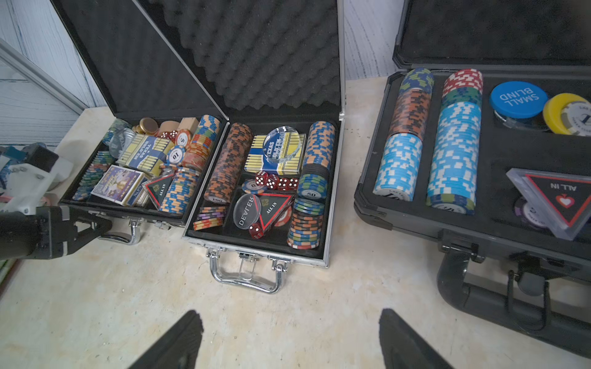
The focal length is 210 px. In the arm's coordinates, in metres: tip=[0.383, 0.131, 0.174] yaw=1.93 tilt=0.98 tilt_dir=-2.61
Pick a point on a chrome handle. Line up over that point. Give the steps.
Chrome handle: at (237, 279)
Spot straight below the gripper: (327, 312)
Gap right in the image ≈ -0.112 m
Gap up in the image ≈ 0.032 m
Image right, in the arm's axes = (cos(yaw), sin(yaw)) = (cos(1.93), sin(1.93)) = (-0.352, 0.936)
Image up, in the arm's axes = (-sin(yaw), cos(yaw)) = (-0.936, -0.352)
Move = gap right * image right + gap up * image up = -0.112 * (-0.352, 0.936) + 0.032 * (-0.936, -0.352) = (0.009, -0.116) m
Target = tip + move = (0.383, 0.131) + (0.009, -0.116) = (0.392, 0.015) m
Length of the move = sqrt(0.009^2 + (-0.116)^2) = 0.116 m
Lined up already (within 0.02 m)? 0.116 >= 0.02, so no
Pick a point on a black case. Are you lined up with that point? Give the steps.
Black case: at (524, 40)
Spot straight below the gripper: (327, 312)
Gap right in the image ≈ 0.250 m
Gap up in the image ≈ 0.260 m
Image right, in the arm's axes = (cos(yaw), sin(yaw)) = (cos(1.93), sin(1.93)) = (-0.352, 0.936)
Image up, in the arm's axes = (-sin(yaw), cos(yaw)) = (-0.936, -0.352)
Move = gap right * image right + gap up * image up = 0.250 * (-0.352, 0.936) + 0.260 * (-0.936, -0.352) = (-0.331, 0.142) m
Target = tip + move = (0.383, 0.131) + (-0.331, 0.142) = (0.052, 0.273) m
Length of the move = sqrt((-0.331)^2 + 0.142^2) = 0.360 m
Lined up (within 0.02 m)? 0.360 >= 0.02, so no
